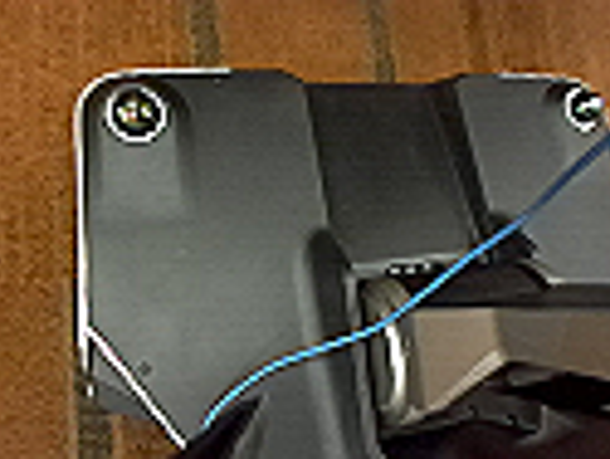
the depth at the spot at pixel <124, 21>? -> about 72.0 cm
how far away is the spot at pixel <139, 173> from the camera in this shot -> about 42.0 cm
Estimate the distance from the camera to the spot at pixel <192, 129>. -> about 44.1 cm
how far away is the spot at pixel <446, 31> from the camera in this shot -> about 87.2 cm
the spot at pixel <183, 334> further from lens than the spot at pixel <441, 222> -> no
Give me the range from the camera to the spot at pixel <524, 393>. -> about 28.4 cm
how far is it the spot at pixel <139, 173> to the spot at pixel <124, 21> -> about 42.9 cm
